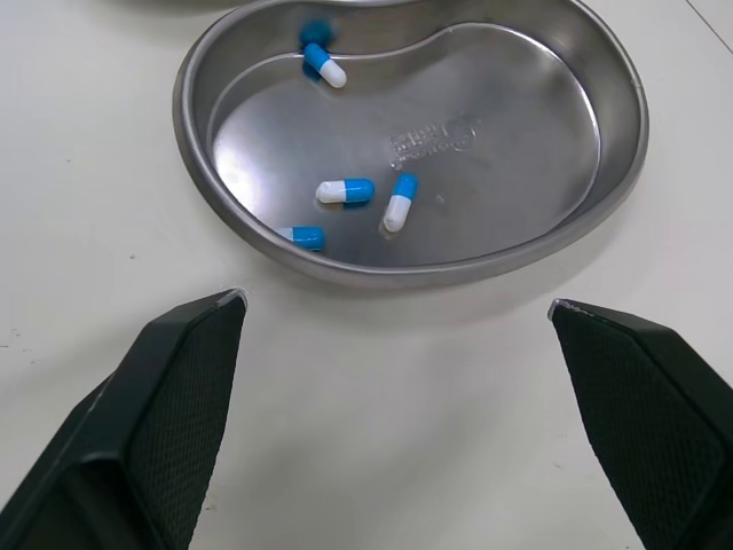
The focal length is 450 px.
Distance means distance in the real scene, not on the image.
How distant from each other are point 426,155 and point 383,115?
24 millimetres

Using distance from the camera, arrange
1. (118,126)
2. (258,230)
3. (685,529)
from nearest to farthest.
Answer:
(685,529), (258,230), (118,126)

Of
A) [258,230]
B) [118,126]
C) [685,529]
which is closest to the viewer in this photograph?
[685,529]

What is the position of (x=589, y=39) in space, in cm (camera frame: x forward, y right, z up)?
(18.1, 9.1, 9.8)

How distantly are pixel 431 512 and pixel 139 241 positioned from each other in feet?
0.40

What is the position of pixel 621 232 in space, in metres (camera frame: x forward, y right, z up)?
(0.179, 0.103, 0.019)

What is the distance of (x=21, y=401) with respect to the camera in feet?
0.41

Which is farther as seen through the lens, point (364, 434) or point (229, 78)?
point (229, 78)

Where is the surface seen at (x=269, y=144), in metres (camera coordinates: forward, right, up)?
(0.162, -0.035, 0.048)

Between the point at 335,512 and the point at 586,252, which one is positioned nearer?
the point at 335,512

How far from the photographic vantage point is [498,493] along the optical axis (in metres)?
0.13

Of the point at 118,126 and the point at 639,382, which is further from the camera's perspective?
the point at 118,126

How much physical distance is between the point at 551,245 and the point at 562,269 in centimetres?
3.8

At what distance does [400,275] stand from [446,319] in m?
0.04

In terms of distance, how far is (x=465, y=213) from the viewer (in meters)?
0.17

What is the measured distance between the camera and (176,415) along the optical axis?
6.4 centimetres

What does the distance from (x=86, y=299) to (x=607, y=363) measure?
0.461 feet

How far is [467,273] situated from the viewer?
12.5 cm

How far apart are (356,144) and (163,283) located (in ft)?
0.28

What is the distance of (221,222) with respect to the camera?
15.1 centimetres

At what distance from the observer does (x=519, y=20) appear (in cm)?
19.1

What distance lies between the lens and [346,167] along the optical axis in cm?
16.6

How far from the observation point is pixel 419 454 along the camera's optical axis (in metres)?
0.13
